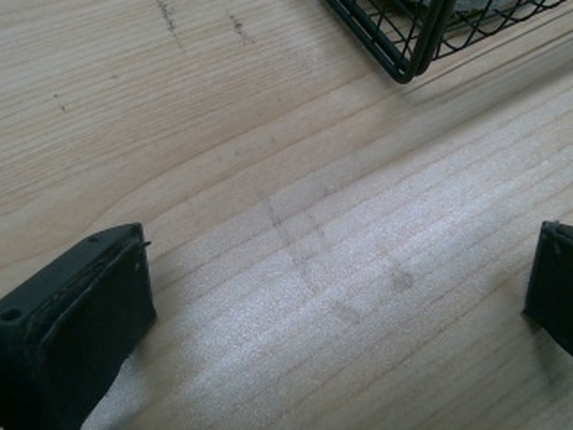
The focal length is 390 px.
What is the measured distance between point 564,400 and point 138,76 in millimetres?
149

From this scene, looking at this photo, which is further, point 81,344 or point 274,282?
point 274,282

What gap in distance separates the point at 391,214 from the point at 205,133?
0.060 metres

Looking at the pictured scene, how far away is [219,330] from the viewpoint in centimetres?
9.5

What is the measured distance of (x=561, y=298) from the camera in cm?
7.5

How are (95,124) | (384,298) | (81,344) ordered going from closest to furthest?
(81,344) < (384,298) < (95,124)

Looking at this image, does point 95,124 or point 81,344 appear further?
point 95,124

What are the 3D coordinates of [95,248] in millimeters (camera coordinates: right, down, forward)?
(-35, 6, 72)

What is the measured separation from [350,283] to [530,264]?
0.157ft

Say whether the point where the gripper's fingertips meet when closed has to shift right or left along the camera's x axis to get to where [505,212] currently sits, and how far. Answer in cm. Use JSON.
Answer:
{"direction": "right", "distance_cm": 4.8}

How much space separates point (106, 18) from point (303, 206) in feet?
0.337

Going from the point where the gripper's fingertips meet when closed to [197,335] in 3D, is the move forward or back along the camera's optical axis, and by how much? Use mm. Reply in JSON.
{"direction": "back", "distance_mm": 18}

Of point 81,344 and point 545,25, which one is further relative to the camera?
point 545,25

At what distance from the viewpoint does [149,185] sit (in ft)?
0.369

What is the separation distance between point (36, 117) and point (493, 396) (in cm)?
15.0

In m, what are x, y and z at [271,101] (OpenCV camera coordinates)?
(-0.005, -0.036, 0.123)

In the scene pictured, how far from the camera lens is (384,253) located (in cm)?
10.2

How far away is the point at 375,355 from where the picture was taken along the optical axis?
92 mm

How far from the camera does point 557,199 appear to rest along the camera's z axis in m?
0.106

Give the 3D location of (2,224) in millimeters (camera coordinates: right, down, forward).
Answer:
(-79, 3, 109)

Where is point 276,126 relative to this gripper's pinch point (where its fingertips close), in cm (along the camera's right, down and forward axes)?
(-1.6, -3.5, 0.6)

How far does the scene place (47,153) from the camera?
118mm

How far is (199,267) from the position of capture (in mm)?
102

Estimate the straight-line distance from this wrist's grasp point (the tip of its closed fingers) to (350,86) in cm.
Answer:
5.1

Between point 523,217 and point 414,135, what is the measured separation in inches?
1.51

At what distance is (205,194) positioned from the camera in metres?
0.111

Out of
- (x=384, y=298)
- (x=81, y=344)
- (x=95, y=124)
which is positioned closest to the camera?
(x=81, y=344)
